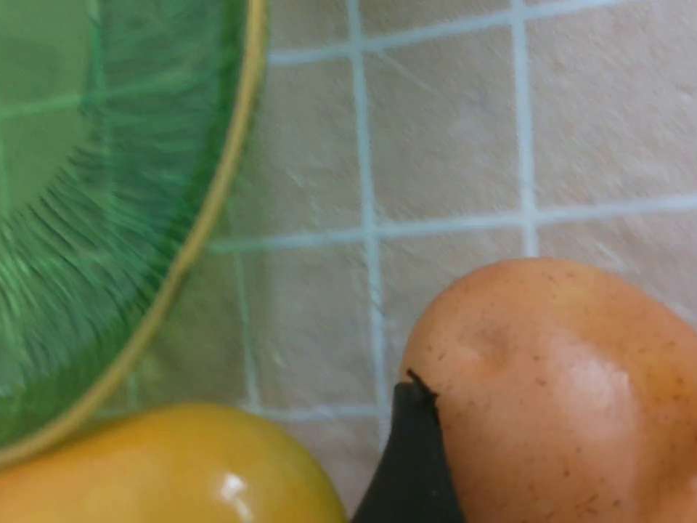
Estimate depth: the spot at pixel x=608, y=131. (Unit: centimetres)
Its depth is about 15.3 centimetres.
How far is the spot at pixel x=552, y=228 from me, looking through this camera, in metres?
Somewhere near 0.158 metres.
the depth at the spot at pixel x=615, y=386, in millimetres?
Estimated at 103 millimetres.
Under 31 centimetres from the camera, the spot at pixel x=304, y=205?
yes
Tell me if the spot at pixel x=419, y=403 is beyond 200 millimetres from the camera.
no
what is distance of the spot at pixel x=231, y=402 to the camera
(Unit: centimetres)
Approximately 18.9 centimetres.
